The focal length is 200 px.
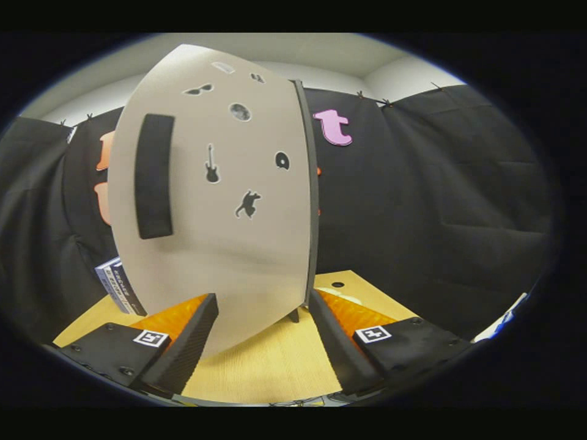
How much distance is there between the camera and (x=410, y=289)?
952 mm

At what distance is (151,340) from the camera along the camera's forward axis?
0.059 meters

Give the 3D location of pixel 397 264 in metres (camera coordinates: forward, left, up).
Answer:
(1.063, -0.633, -0.294)

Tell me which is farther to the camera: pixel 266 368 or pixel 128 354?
pixel 266 368

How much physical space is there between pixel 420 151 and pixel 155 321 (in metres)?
1.257

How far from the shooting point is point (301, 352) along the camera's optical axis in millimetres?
406

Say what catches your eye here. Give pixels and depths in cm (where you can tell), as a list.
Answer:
- black vertical handle [154, 177]
- light wooden table [263, 366]: 34.8 cm
- white cabinet door [226, 244]

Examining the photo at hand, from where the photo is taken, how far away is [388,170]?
3.322 feet

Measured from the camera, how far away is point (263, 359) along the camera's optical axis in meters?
0.376

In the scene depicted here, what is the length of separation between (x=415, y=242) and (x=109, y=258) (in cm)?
166.8

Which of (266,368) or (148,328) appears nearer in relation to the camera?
(148,328)

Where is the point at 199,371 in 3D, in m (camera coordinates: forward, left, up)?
(0.300, 0.202, -0.415)

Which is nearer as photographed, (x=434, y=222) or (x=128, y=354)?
(x=128, y=354)

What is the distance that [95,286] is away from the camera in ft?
2.097

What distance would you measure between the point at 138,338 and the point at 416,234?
3.882ft

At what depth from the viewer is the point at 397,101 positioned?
3.197ft

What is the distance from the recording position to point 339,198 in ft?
3.152

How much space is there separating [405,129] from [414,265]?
90.0 centimetres
